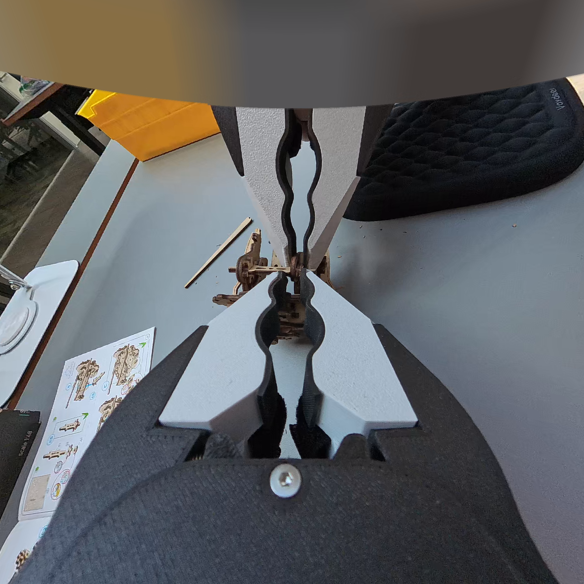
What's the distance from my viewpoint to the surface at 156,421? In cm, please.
Maybe 6.4 cm.
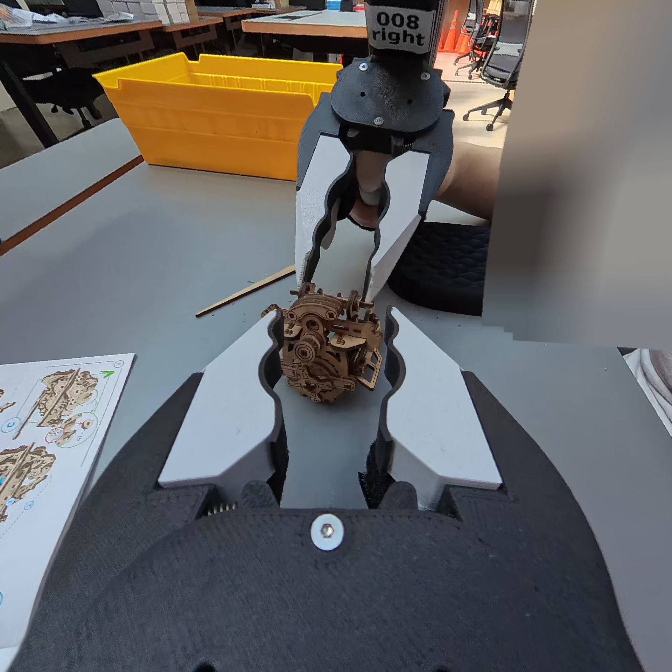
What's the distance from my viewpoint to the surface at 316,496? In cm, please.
Maybe 15.9 cm.
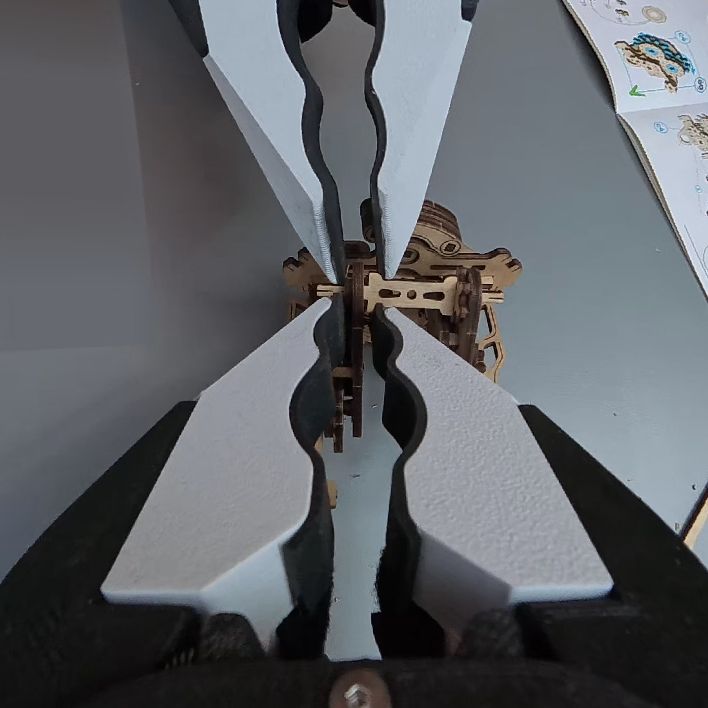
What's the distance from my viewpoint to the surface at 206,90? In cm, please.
Maybe 23.9 cm.
